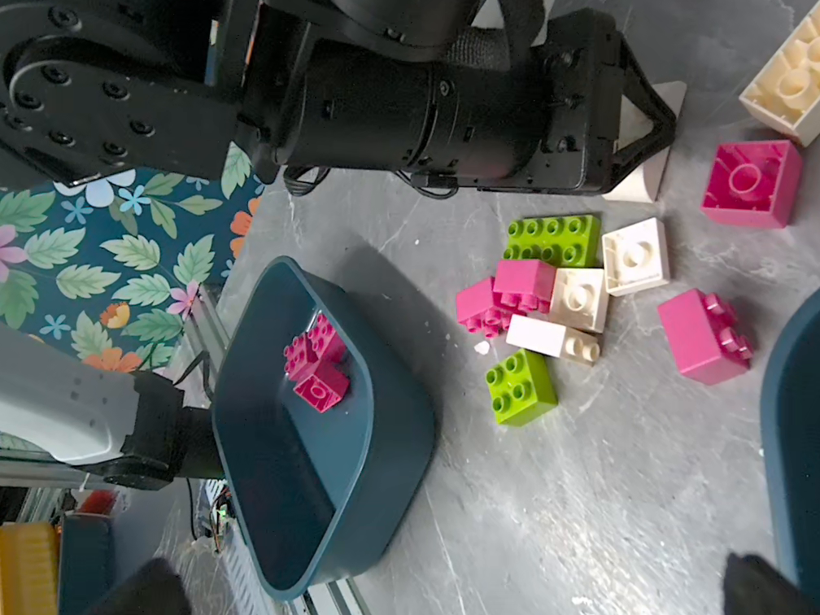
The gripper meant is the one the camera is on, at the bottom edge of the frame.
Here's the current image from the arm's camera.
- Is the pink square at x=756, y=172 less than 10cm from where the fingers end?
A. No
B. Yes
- A.
